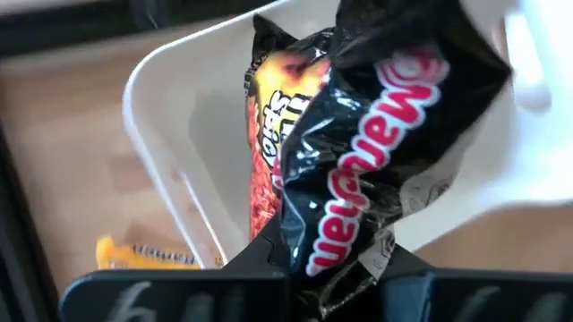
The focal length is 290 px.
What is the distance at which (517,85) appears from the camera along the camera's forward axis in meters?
0.22

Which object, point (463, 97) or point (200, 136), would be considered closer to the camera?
point (463, 97)

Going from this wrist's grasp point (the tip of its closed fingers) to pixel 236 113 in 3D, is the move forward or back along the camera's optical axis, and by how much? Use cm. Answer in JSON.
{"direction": "forward", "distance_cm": 7.9}

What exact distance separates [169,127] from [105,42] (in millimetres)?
63

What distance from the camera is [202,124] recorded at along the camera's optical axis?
0.19 metres

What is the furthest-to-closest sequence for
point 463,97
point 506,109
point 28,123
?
1. point 506,109
2. point 28,123
3. point 463,97

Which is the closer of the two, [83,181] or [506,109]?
[83,181]

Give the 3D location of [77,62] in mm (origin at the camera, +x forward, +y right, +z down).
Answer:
(173, -127, -61)

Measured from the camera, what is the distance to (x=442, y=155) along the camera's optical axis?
0.200 feet

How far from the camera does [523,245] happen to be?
0.768 ft

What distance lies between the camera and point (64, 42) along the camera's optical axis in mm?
169

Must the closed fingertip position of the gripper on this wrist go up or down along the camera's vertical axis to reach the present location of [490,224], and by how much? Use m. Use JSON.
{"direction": "down", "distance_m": 0.030}

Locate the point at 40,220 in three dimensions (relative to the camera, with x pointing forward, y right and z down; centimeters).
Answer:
(17.5, -15.1, 3.5)

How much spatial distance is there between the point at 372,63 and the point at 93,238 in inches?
7.78

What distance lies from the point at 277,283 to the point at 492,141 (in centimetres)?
24.9

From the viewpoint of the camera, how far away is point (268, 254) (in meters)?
0.06

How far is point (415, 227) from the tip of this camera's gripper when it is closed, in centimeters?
14.0

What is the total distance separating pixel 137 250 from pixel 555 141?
1.055 ft

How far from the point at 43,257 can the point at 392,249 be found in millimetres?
207

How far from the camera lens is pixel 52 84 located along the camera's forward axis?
0.17 meters

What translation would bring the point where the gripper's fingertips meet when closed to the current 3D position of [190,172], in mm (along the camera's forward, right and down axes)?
(78, -74, -13)

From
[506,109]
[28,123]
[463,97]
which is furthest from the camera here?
[506,109]

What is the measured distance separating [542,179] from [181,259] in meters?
0.28

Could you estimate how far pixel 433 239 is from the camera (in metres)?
0.22

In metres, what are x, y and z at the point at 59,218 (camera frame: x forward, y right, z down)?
(0.177, -0.141, 0.034)

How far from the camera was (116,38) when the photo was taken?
17.5cm
